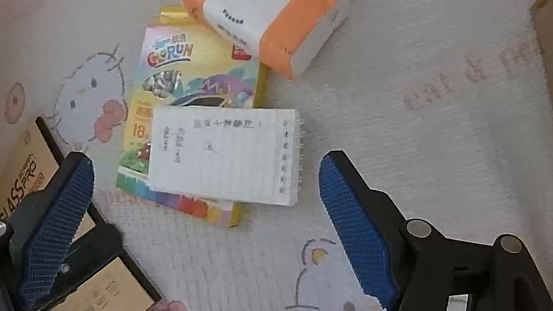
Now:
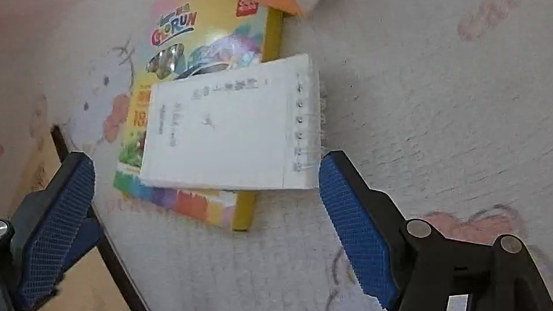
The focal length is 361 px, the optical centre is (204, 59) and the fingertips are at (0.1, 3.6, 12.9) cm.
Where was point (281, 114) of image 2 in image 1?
[271, 151]
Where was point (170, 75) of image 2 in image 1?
[168, 98]
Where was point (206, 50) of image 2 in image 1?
[203, 83]
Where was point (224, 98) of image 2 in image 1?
[223, 131]
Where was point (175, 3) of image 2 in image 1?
[171, 31]
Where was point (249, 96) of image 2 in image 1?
[245, 133]
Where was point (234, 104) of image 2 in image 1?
[232, 137]
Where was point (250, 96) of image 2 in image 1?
[246, 133]
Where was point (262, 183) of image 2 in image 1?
[255, 199]
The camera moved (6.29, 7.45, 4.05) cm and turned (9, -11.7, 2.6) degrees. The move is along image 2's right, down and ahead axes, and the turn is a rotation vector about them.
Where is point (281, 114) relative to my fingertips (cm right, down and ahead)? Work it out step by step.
In image 1: (271, 151)
Lens distortion: small
Corrected for the turn = (271, 151) rotated by (-9, 11.7, -2.6) degrees = (364, 218)
Parallax in y = 218 − 114 = 104 px
Pixels from centre = 218 − 59 = 159 px
Depth = (focal length × move down − pixels from centre × move ahead) ÷ parallax = (361 × 7.45 − 159 × 4.05) ÷ 104 = (2689.45 − 643.95) ÷ 104 = 2045.5 ÷ 104 = 19.7 cm
Right of the camera = (x − centre x) × depth ÷ focal length = (281 − 204) × 19.7 ÷ 361 = 4.2 cm
Down from the camera = (y − centre y) × depth ÷ focal length = (114 − 59) × 19.7 ÷ 361 = 3.0 cm
From the fingertips = (right, down, depth) − fingertips = (4.2, 3.0, 19.7) − (0.1, 3.6, 12.9) = (4.1, -0.6, 6.8) cm
Would the fingertips close on that exact spot? no
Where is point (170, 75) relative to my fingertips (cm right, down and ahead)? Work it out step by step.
In image 1: (168, 98)
Lens distortion: small
Corrected for the turn = (168, 98) rotated by (-9, 11.7, -2.6) degrees = (245, 157)
Parallax in y = 157 − 75 = 82 px
Pixels from centre = 157 − 59 = 98 px
Depth = (focal length × move down − pixels from centre × move ahead) ÷ parallax = (361 × 7.45 − 98 × 4.05) ÷ 82 = (2689.45 − 396.9) ÷ 82 = 2292.55 ÷ 82 = 28.0 cm
Right of the camera = (x − centre x) × depth ÷ focal length = (170 − 204) × 28.0 ÷ 361 = -2.6 cm
Down from the camera = (y − centre y) × depth ÷ focal length = (75 − 59) × 28.0 ÷ 361 = 1.2 cm
From the fingertips = (right, down, depth) − fingertips = (-2.6, 1.2, 28.0) − (0.1, 3.6, 12.9) = (-2.7, -2.4, 15.1) cm
Would the fingertips close on that exact spot? no
